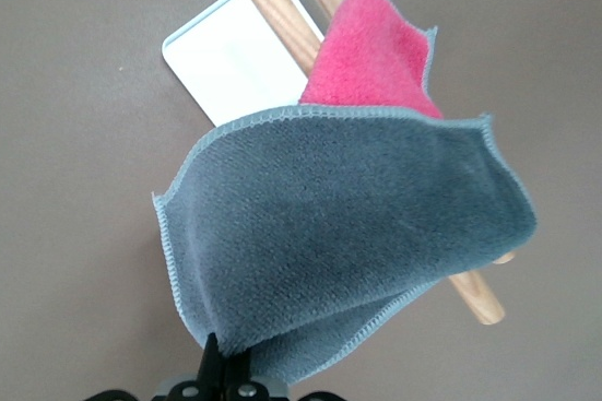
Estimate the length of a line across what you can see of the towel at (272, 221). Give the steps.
True span ≈ 11.5 cm
Edges: (171, 285), (440, 118)
Apparent span = √((440 − 171)² + (285 − 118)²) = 317 px
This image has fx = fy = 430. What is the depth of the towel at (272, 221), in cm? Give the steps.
Distance from the camera = focal length × true span / apparent span = 430 × 11.5 / 317 = 15.6 cm
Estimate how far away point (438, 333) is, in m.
0.362
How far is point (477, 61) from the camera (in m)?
0.348
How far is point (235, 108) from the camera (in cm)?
30.6
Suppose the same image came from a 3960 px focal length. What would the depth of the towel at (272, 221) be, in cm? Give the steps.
Distance from the camera = focal length × true span / apparent span = 3960 × 11.5 / 317 = 143.7 cm
